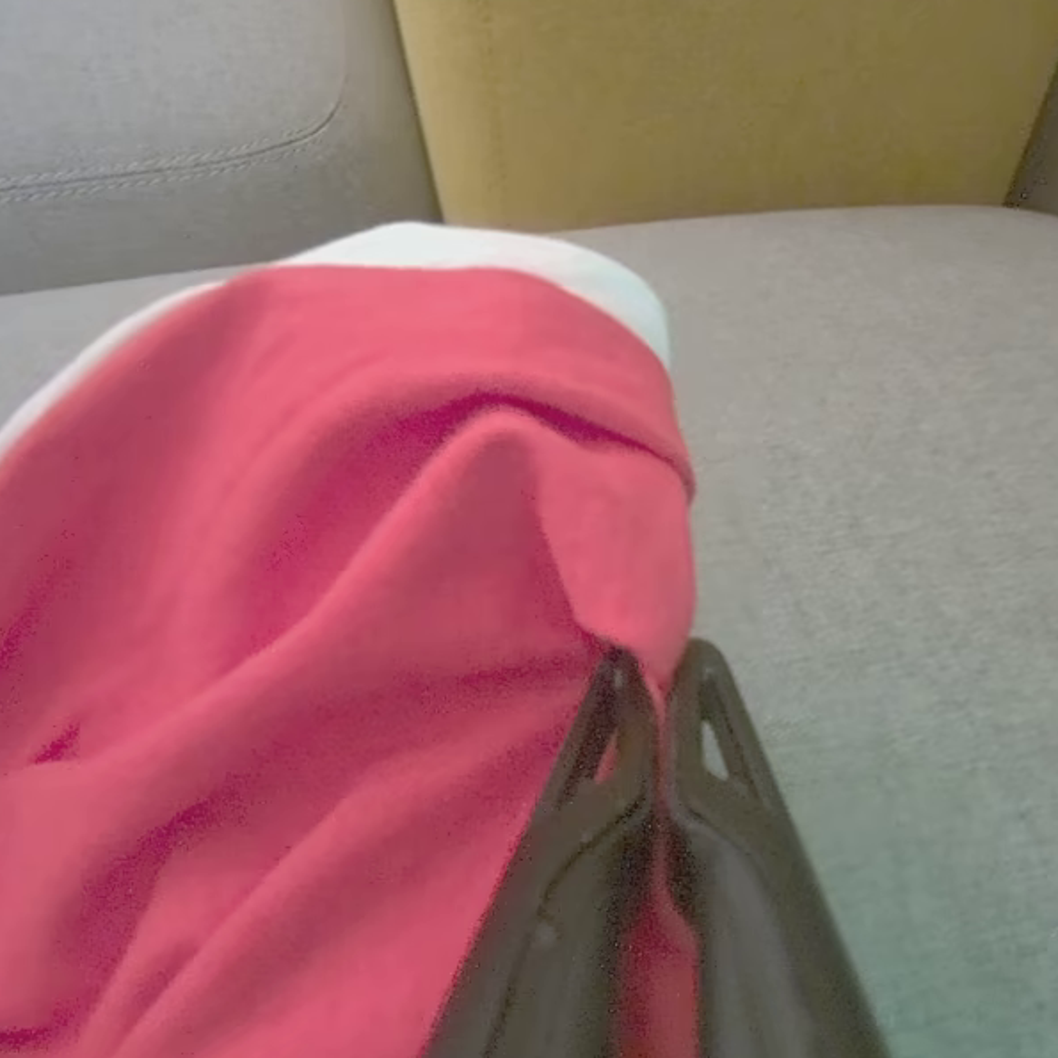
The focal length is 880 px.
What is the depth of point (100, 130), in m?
0.40
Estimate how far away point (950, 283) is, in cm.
32.4
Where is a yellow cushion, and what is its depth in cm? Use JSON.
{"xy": [699, 50], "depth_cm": 35.7}
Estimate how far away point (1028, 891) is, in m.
0.18
